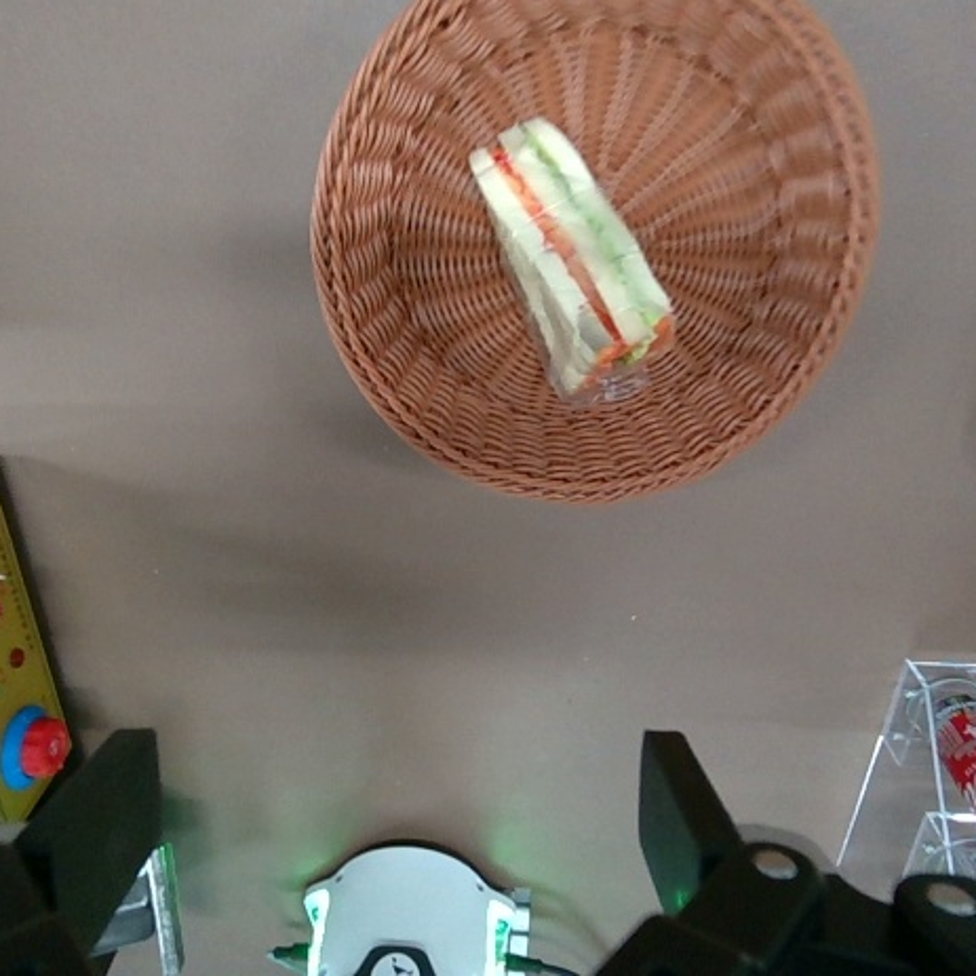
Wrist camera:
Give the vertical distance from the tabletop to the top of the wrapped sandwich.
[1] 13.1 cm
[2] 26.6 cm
[1]
